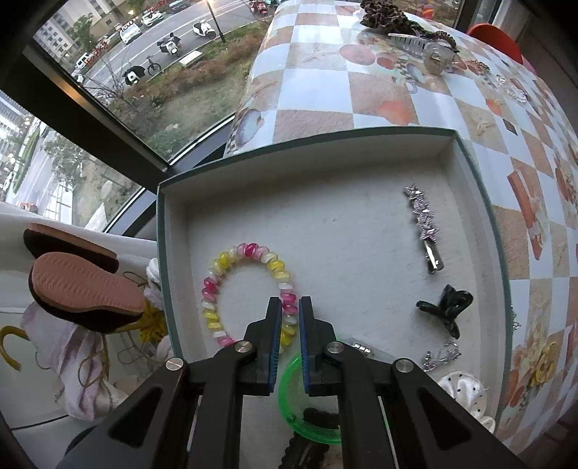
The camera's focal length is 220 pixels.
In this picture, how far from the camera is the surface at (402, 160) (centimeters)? 13.9
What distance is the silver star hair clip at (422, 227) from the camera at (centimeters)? 13.3
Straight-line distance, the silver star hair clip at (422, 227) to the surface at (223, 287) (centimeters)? 14.1
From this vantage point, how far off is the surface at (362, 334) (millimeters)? 127
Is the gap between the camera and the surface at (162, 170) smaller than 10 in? nope
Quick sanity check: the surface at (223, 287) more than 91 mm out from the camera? yep
